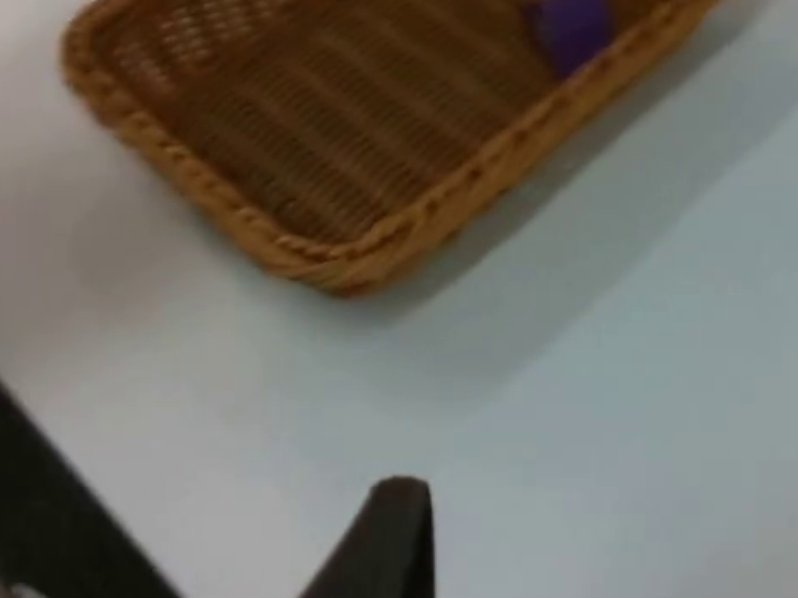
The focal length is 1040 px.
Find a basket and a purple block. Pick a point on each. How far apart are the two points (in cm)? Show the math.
Basket: at (327, 69), depth ≈ 50.6 cm
Purple block: at (571, 21), depth ≈ 48.5 cm
Difference in the image plane ≈ 11.7 cm
Depth difference = 50.6 − 48.5 = 2.1 cm
Total distance = √(difference in the image plane² + depth difference²) = √(11.7² + 2.1²) = 11.9 cm
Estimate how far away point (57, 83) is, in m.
0.511
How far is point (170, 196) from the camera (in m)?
0.471
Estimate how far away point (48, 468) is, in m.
0.417
